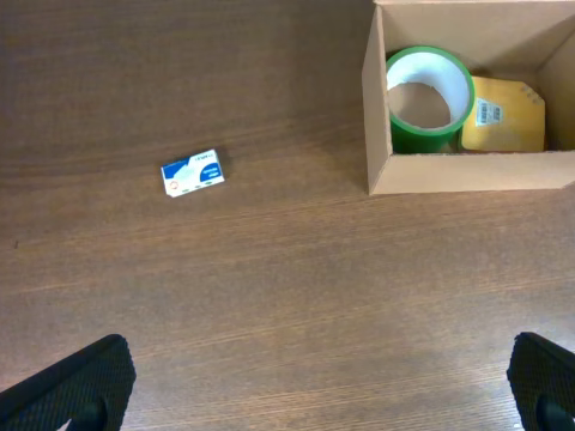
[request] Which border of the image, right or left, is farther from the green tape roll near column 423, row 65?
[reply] left
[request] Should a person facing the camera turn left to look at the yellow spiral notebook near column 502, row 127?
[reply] yes
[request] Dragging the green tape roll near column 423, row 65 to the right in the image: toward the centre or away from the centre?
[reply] away from the centre
